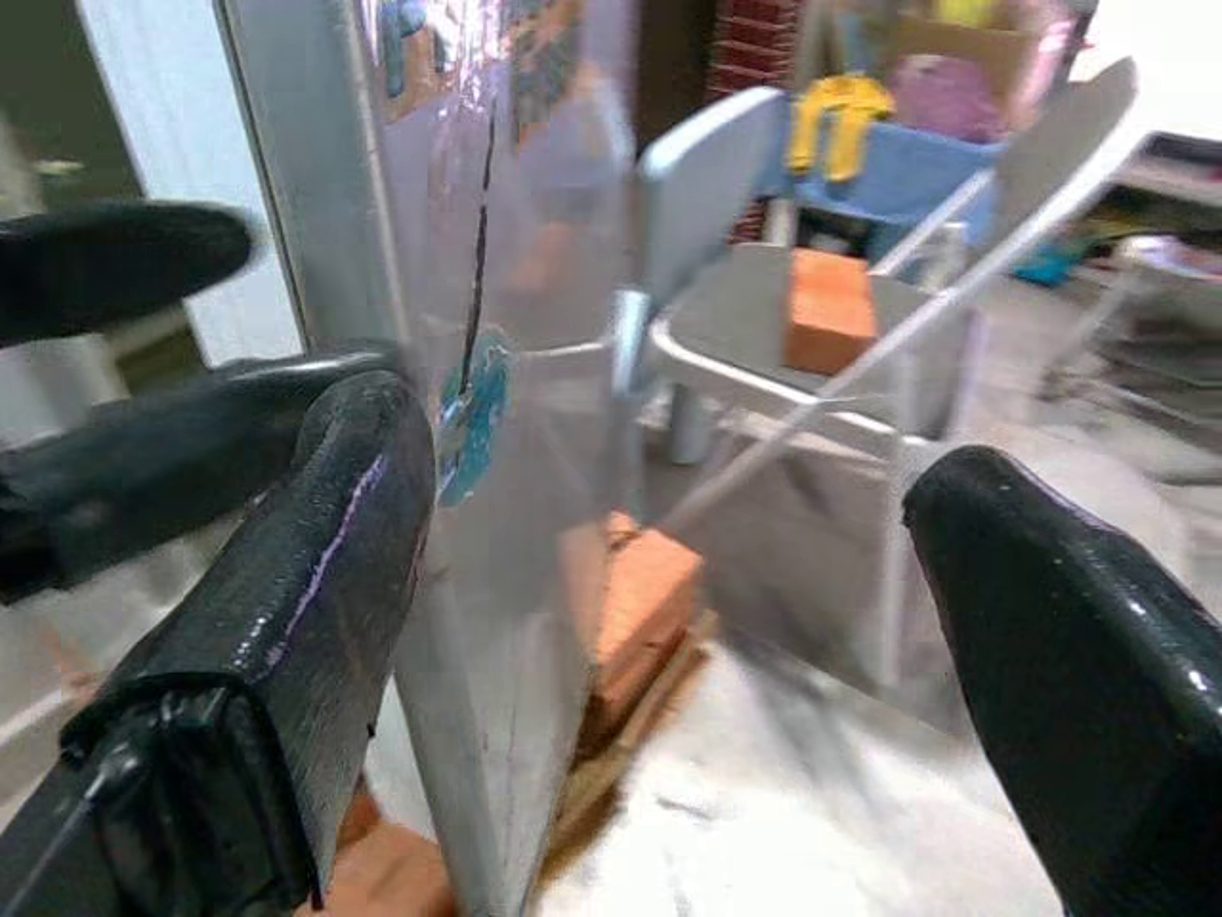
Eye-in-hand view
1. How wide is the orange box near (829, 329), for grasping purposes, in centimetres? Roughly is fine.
10 centimetres
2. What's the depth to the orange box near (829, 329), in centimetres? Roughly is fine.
86 centimetres
